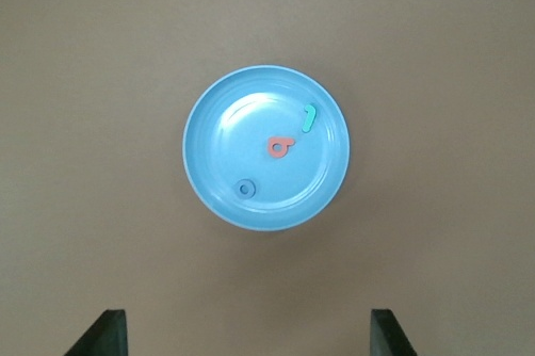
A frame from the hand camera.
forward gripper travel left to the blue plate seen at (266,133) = 13.8 inches.
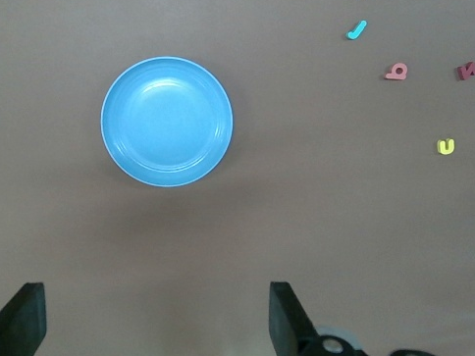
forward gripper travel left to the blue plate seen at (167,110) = 16.9 inches.
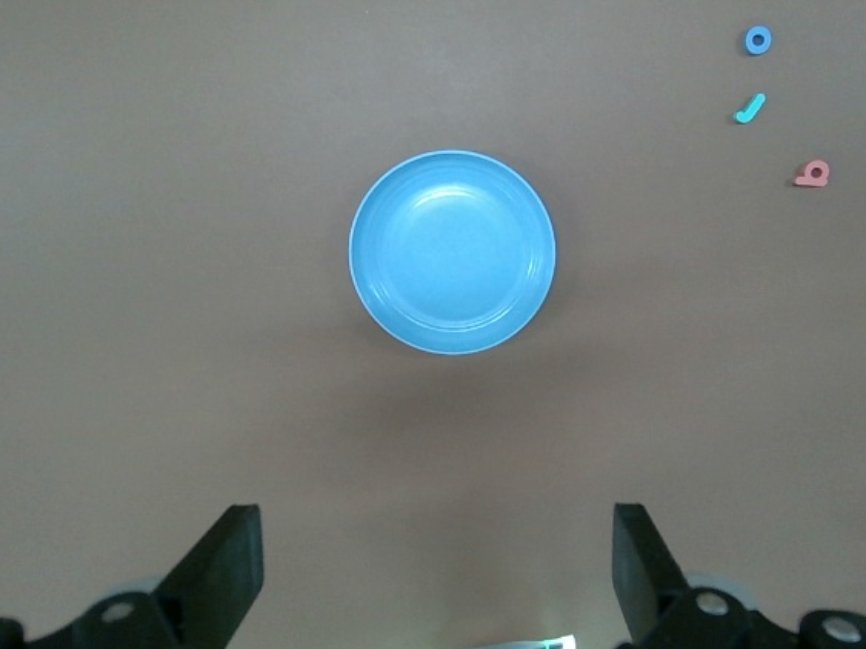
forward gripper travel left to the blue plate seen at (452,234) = 16.9 inches.
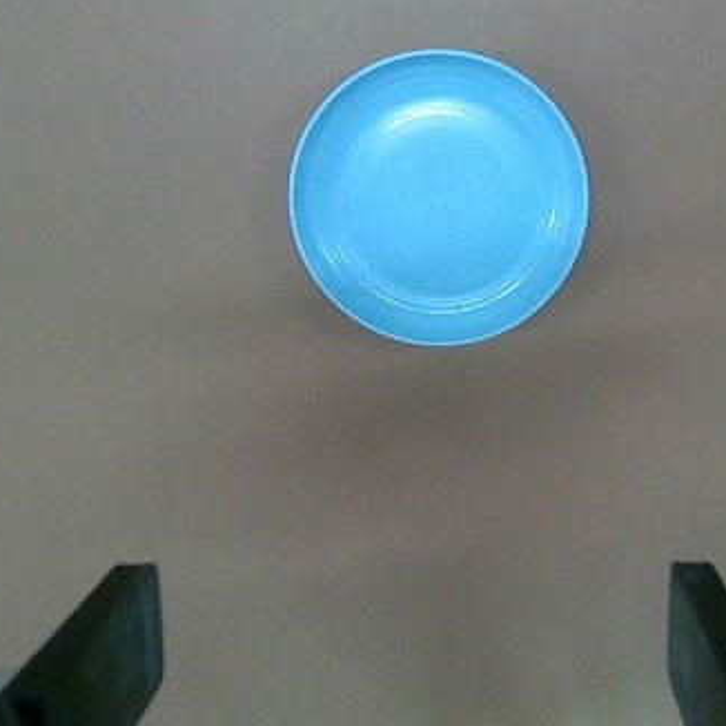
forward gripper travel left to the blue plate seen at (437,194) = 16.9 inches.
